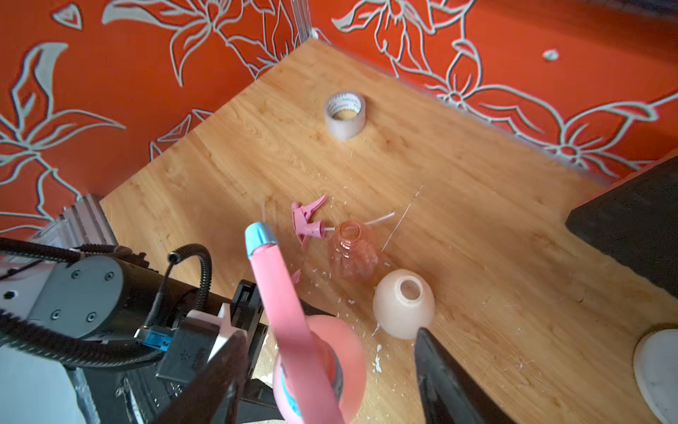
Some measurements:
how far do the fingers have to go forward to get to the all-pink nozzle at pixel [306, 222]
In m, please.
About 0.326 metres
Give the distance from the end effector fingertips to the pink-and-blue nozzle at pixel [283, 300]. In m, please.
About 0.027 metres
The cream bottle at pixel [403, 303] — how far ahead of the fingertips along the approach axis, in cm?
About 12.3 centimetres
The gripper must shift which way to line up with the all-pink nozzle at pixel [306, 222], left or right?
Left
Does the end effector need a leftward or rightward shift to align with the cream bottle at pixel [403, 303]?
Right
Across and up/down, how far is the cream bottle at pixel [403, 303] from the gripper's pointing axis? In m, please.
Right 0.076 metres / down 0.112 metres
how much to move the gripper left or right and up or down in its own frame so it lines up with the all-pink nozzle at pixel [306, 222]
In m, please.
Left 0.051 metres / down 0.136 metres
